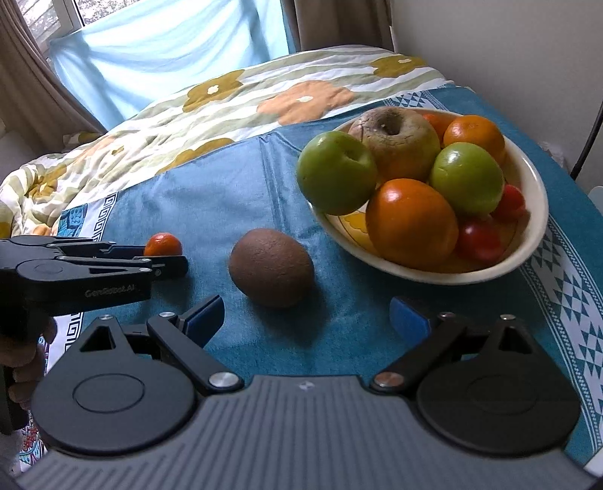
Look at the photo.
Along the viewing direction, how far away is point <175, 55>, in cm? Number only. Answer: 117.8
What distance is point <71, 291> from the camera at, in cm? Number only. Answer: 10.5
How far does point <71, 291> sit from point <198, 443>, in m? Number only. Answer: 0.123
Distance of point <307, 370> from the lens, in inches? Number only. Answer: 6.2
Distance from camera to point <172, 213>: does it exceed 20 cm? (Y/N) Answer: Y.
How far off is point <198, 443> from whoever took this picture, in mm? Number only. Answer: 36
